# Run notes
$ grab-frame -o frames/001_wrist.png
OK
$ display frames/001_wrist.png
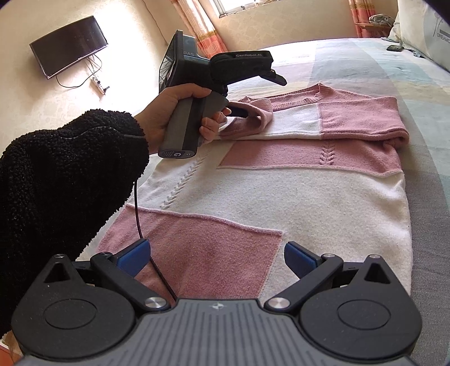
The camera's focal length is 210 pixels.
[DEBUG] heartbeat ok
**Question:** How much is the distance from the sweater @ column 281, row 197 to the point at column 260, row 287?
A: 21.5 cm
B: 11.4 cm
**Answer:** B

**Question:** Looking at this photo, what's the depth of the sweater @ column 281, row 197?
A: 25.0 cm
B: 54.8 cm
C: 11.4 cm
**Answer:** A

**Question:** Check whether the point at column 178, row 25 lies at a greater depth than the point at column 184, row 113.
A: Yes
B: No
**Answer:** A

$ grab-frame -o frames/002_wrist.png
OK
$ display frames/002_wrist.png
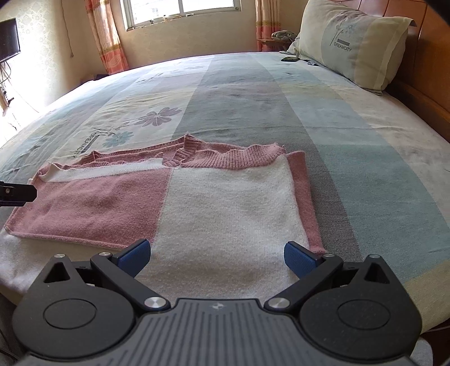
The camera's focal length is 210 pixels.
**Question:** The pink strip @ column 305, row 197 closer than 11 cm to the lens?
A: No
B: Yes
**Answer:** A

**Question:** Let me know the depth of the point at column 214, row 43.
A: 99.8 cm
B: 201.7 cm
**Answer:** B

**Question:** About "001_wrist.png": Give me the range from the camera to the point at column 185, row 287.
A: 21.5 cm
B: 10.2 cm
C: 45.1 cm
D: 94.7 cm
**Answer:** A

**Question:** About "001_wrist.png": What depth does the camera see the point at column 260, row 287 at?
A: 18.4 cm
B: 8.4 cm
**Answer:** A

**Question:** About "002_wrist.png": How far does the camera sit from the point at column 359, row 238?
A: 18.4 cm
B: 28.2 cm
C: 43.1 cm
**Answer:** A

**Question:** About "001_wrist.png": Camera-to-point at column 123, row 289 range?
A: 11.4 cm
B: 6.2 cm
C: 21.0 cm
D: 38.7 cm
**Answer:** B

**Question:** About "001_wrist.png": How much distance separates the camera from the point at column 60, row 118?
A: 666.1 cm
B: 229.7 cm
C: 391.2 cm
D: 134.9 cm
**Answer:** D

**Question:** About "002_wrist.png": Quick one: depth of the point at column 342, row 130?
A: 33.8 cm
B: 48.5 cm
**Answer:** A

